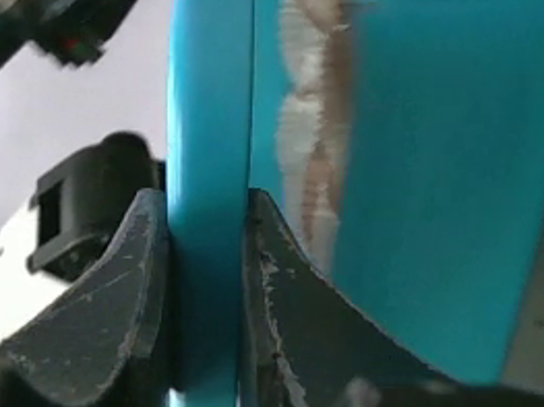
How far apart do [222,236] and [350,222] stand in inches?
4.09

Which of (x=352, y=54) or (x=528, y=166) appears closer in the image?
(x=352, y=54)

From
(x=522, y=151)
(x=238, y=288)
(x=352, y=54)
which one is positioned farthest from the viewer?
(x=522, y=151)

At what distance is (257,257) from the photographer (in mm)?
109

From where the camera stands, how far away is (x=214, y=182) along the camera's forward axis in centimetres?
11.3

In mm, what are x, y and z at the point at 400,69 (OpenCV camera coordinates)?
(30, -32, 192)

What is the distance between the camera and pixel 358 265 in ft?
0.741

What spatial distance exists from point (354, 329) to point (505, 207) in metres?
0.147

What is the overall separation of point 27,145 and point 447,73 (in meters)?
0.696

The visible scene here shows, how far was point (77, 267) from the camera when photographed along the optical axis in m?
0.478

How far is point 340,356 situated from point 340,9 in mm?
127

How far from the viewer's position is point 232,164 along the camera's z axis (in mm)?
113

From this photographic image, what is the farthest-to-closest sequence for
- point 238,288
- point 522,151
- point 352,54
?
1. point 522,151
2. point 352,54
3. point 238,288

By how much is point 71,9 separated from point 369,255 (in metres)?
0.205

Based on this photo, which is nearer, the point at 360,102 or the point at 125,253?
the point at 125,253

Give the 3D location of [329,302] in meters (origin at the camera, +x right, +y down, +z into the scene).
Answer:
(0.006, 0.011, 0.095)

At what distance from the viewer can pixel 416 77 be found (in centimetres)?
19.4

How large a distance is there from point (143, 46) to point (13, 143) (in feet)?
0.561

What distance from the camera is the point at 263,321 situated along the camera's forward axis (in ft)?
0.295

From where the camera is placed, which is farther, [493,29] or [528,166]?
[528,166]

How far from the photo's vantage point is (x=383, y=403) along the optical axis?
34 millimetres

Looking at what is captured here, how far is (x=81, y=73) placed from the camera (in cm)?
79.1

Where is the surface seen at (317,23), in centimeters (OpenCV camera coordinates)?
(1.1, -4.6, 20.2)
